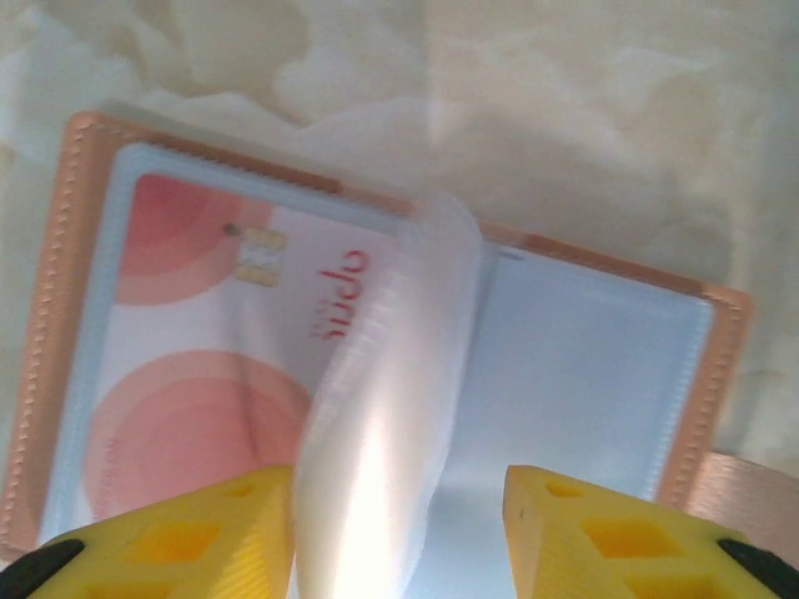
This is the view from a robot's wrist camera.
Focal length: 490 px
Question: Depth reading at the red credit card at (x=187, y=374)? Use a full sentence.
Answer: The red credit card at (x=187, y=374) lies at roughly 10.4 cm from the camera.

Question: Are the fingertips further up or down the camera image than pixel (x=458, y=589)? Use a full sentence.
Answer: The fingertips are further up in the camera image.

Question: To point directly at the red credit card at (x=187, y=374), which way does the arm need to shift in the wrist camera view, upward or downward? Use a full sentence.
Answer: In the wrist camera frame, the gripper points at the red credit card at (x=187, y=374) by going up.

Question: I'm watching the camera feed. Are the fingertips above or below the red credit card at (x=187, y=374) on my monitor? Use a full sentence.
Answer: The fingertips appear below the red credit card at (x=187, y=374) in the frame.

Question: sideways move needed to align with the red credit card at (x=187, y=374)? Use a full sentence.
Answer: The horizontal offset in the image from the tool tip to the red credit card at (x=187, y=374) is 4.6 cm left.

